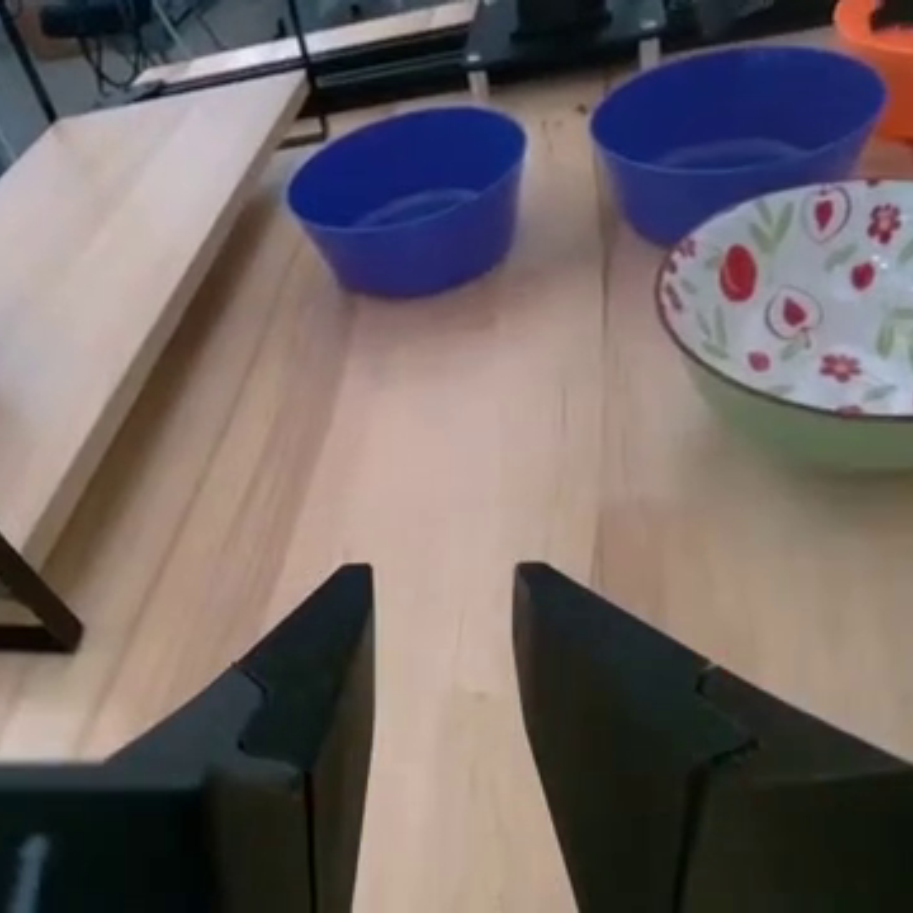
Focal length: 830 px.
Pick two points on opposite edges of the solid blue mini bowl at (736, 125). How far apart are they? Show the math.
Physical size ≈ 12.1 cm
Edges: (613, 175), (876, 75)
Size in pixels = √((876 - 613)² + (175 - 75)²) = 281 px
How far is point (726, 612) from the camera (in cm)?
24.5
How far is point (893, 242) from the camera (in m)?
0.283
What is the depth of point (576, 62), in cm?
52.2
